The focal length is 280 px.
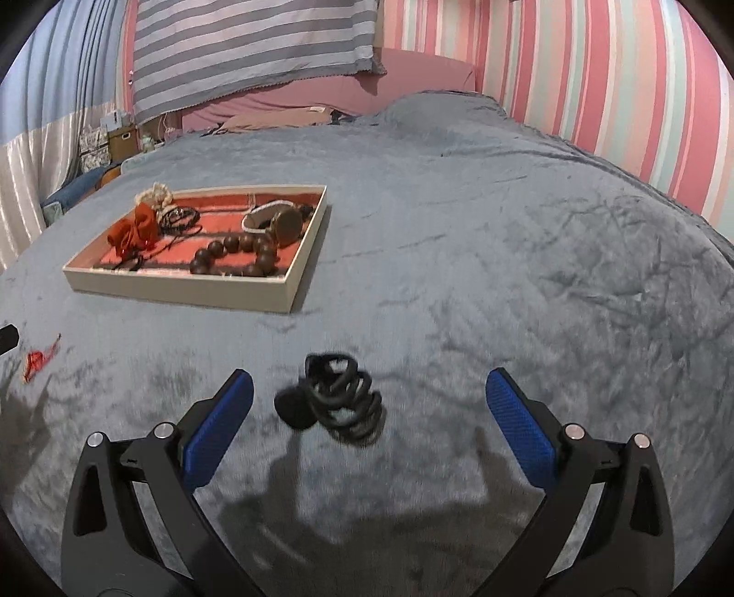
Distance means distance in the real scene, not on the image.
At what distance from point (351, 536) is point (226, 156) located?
0.917 m

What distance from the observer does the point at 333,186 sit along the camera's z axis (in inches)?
19.26

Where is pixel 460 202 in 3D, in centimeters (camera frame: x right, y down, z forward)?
(14.6, -13.9, 41.1)

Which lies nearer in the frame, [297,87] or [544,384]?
[544,384]

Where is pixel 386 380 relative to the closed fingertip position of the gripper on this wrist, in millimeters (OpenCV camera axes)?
(12, 20, 47)

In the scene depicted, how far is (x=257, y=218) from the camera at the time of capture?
330mm

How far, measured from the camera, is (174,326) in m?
0.200

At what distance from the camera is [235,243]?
0.289m

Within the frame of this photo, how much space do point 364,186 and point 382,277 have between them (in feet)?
0.956

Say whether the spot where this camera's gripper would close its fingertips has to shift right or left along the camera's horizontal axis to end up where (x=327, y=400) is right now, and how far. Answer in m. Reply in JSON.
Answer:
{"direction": "left", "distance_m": 0.019}

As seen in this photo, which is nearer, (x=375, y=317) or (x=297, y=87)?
(x=375, y=317)

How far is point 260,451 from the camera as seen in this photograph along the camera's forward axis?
136 millimetres

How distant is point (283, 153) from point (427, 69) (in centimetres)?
141.1

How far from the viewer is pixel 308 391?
12.7 centimetres

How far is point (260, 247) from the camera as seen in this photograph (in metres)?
0.277

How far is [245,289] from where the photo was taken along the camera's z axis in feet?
0.686

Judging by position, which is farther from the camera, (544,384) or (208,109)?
(208,109)

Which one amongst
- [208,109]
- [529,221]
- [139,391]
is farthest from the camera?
[208,109]

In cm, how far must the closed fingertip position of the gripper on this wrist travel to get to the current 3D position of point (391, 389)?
5.1

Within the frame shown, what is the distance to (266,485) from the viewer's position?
120 mm

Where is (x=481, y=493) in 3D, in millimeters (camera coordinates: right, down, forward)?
(65, 114, 121)

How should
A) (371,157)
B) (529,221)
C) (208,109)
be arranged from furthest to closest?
1. (208,109)
2. (371,157)
3. (529,221)

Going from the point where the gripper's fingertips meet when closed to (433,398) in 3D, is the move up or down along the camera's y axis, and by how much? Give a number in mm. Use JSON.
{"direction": "down", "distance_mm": 30}

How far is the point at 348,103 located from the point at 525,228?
162.9 centimetres

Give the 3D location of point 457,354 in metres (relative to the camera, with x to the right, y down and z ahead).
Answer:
(0.065, 0.044, 0.193)

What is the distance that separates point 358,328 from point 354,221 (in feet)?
0.663

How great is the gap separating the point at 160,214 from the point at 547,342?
1.765ft
